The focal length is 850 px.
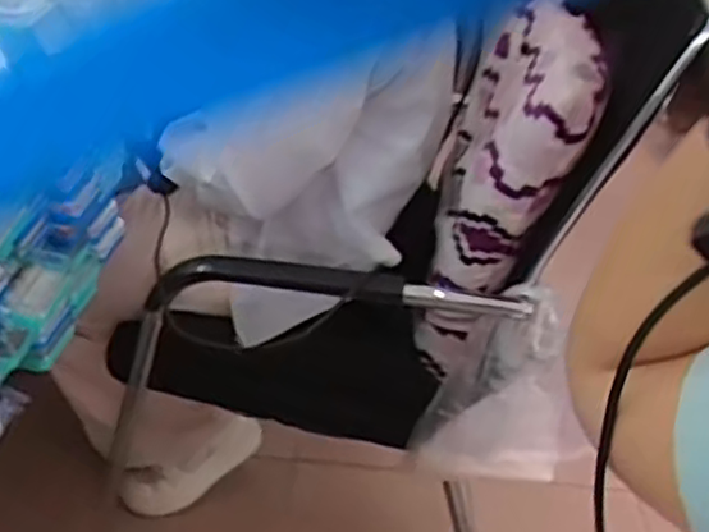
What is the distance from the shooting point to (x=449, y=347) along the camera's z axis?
878 mm

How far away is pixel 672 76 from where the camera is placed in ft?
2.39

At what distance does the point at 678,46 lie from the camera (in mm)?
687

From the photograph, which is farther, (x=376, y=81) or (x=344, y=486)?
(x=344, y=486)

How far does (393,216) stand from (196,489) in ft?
1.96

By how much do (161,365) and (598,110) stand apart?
0.51m

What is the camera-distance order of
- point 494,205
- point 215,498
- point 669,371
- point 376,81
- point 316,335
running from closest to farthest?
1. point 669,371
2. point 376,81
3. point 494,205
4. point 316,335
5. point 215,498

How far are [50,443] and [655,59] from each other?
1.07 m

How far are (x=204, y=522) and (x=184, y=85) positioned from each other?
70.0 centimetres

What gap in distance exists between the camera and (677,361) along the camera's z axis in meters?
0.37

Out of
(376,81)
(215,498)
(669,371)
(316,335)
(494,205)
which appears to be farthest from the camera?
(215,498)

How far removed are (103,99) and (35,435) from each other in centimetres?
72.3

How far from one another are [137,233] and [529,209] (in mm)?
418

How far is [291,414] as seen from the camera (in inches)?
38.30

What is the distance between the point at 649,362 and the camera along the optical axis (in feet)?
1.24

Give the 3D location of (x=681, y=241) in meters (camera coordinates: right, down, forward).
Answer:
(0.134, -0.010, 0.351)

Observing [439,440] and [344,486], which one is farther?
[344,486]

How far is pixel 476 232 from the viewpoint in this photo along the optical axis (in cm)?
80.6

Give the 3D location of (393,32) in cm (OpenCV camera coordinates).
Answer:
(2.8, -16.7, 61.2)

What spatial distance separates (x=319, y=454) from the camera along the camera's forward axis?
1.31 metres

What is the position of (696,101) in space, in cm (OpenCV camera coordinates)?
(31.5, -15.1, 79.2)

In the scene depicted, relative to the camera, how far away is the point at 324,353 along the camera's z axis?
90.2 centimetres

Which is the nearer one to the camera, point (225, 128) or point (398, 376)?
point (225, 128)
